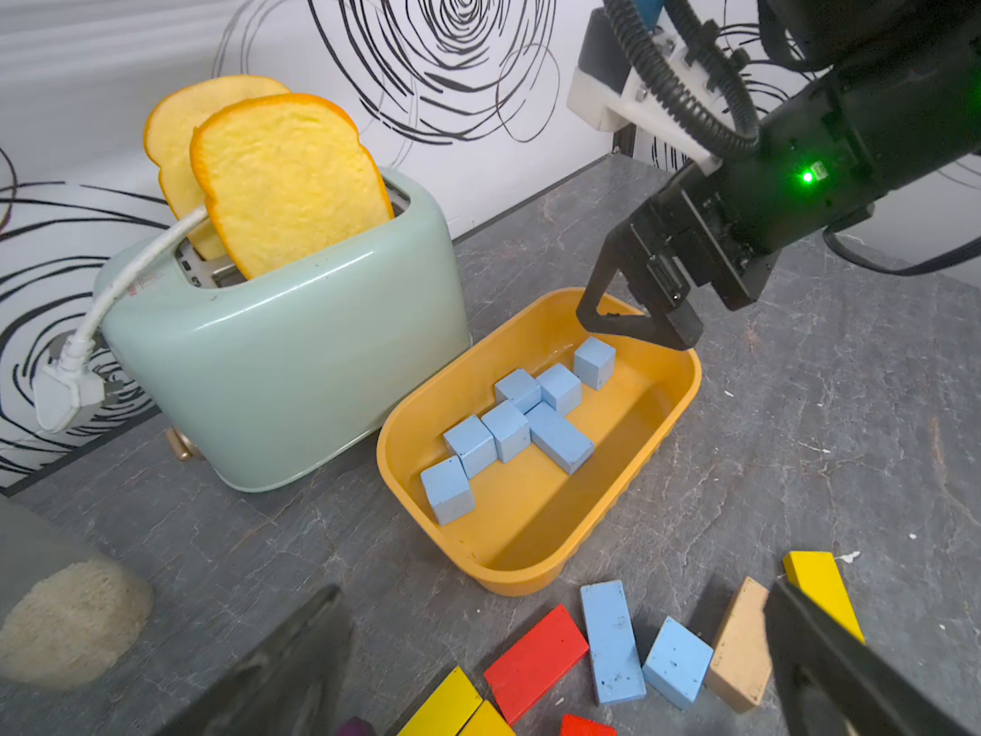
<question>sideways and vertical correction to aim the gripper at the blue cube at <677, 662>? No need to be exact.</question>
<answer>right 7 cm; down 18 cm</answer>
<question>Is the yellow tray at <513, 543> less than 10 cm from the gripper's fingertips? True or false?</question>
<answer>false</answer>
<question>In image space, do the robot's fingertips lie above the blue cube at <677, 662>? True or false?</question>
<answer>true</answer>
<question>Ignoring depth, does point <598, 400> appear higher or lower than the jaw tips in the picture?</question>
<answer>higher</answer>
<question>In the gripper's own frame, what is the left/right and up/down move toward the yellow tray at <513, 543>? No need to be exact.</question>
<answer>left 3 cm; down 19 cm</answer>
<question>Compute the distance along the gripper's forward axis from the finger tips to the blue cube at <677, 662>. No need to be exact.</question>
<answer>9 cm</answer>
